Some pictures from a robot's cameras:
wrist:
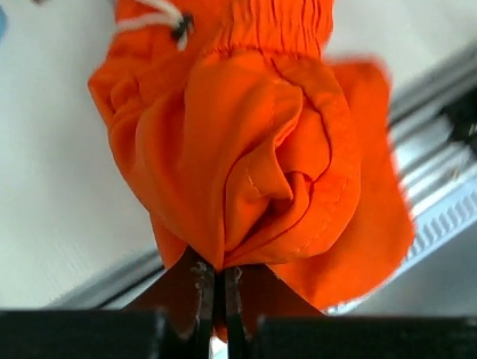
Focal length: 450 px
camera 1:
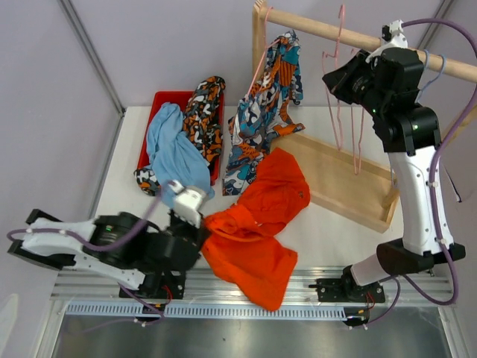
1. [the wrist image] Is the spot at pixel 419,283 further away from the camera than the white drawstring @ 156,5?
Yes.
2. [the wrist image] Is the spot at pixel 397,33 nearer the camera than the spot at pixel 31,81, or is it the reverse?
The spot at pixel 31,81.
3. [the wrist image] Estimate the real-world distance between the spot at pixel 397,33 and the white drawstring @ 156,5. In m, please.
0.270 metres.
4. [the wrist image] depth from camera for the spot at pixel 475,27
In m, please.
0.515 metres.
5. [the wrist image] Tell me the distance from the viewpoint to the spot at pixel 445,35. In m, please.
0.506 metres.
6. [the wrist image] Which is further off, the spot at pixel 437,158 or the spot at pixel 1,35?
The spot at pixel 437,158.
